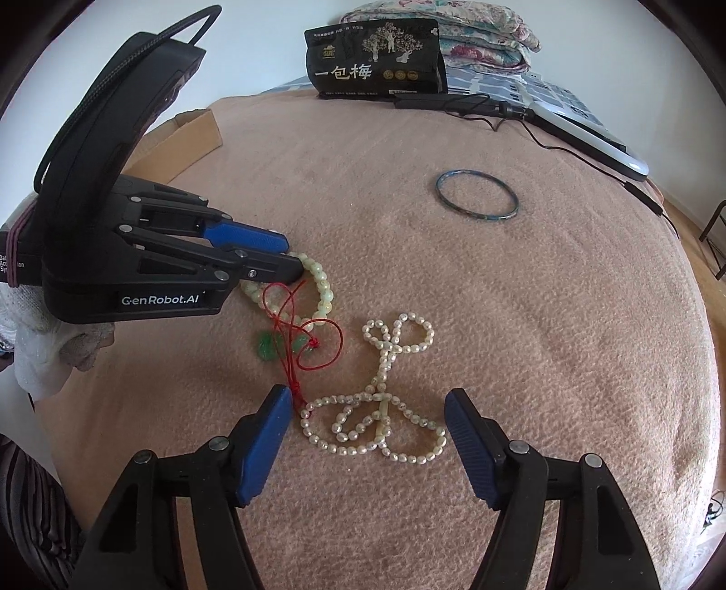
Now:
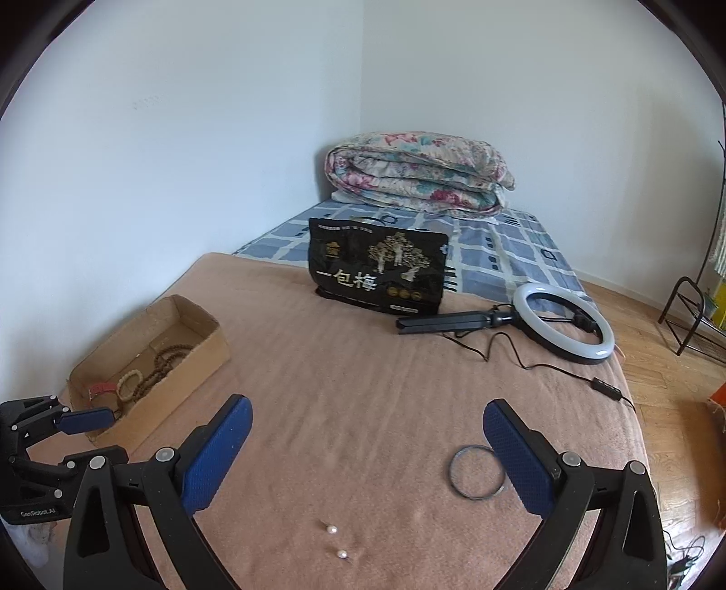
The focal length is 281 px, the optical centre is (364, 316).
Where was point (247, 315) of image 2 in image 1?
[246, 120]
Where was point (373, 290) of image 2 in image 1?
[369, 77]
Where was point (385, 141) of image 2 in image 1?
[398, 4]
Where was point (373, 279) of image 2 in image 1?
[368, 67]
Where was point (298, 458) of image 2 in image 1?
[259, 183]
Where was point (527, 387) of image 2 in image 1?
[543, 155]
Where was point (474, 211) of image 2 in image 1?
[499, 67]
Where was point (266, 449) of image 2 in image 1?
[230, 185]
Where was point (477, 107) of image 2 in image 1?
out of view
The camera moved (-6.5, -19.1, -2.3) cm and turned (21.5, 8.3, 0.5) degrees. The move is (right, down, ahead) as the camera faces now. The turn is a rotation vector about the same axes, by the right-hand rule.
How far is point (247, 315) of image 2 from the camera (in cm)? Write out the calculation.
In image 1: (246, 120)
Lens distortion: too large to triangulate
Depth ≈ 47.0 cm
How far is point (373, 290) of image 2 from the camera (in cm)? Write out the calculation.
In image 1: (369, 77)
Lens distortion: too large to triangulate
Depth ≈ 46.3 cm
